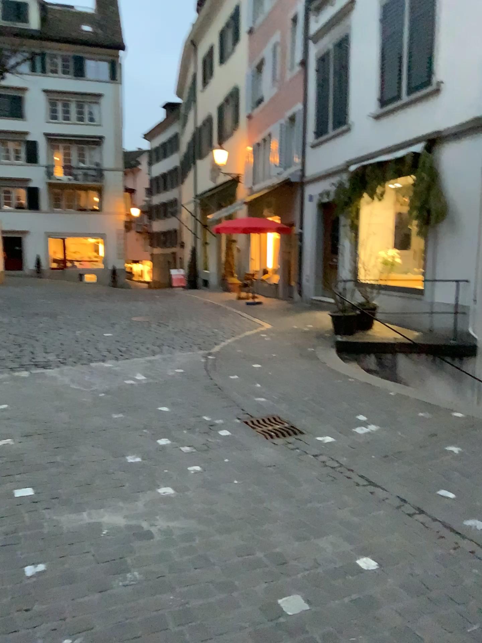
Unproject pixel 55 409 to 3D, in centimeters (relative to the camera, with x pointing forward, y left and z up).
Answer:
(453, 158, -81)

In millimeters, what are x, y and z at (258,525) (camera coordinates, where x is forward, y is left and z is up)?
(2736, -96, -1083)

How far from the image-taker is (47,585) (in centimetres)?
219

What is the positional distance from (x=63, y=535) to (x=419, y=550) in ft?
5.63

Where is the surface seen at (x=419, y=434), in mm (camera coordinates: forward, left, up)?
(4062, -1370, -918)

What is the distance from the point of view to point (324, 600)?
2141 millimetres

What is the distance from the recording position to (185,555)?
243 cm

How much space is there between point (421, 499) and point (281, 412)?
5.85ft

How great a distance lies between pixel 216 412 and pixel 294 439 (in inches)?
35.2

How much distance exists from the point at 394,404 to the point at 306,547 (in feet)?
8.20

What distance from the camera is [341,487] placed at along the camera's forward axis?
3.23 m

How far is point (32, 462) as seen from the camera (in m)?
3.46

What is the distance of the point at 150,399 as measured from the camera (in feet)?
16.3

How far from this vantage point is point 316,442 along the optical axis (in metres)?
4.00

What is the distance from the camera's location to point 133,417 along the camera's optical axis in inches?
176

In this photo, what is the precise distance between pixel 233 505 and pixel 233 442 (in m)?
1.04

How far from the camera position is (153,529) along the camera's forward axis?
8.68ft
